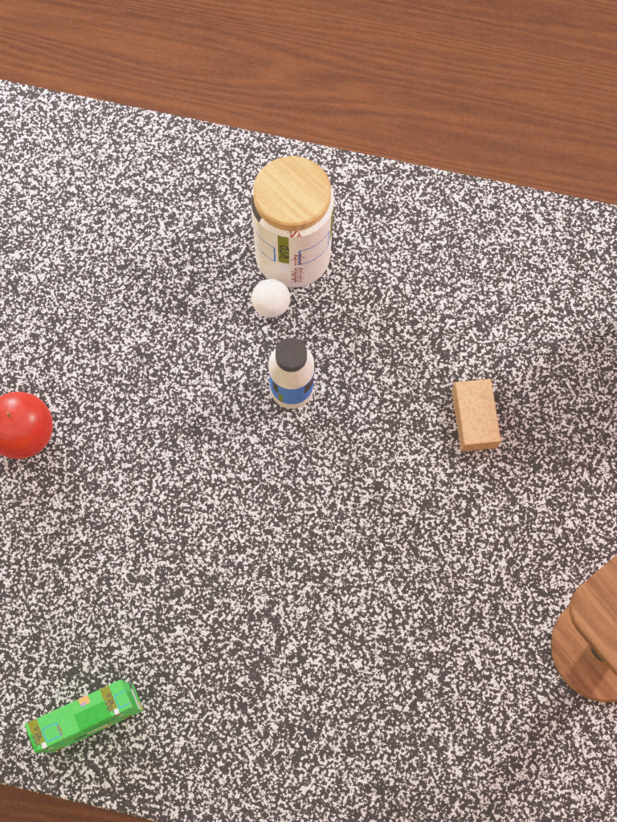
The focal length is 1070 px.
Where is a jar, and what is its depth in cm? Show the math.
Pixel: (292, 221)
Edges: (252, 221), (332, 221)
Size in pixels = 332 − 252 = 80 px
Actual size ≈ 7.6 cm
Distance from the camera = focal length × actual size / size in pixels = 1070 × 7.6 / 80 = 101.7 cm
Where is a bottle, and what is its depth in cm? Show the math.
Pixel: (291, 373)
Edges: (269, 372), (313, 372)
Size in pixels = 313 − 269 = 44 px
Actual size ≈ 4.2 cm
Distance from the camera = focal length × actual size / size in pixels = 1070 × 4.2 / 44 = 102.1 cm
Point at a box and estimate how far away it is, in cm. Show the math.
Pixel: (83, 717)
Edges: (30, 742), (135, 693)
Size in pixels = √((135 − 30)² + (742 − 693)²) = 116 px
Actual size ≈ 10.0 cm
Distance from the camera = focal length × actual size / size in pixels = 1070 × 10.0 / 116 = 92.2 cm
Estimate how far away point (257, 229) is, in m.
1.04
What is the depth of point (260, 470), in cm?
107.1
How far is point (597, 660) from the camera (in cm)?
101.0
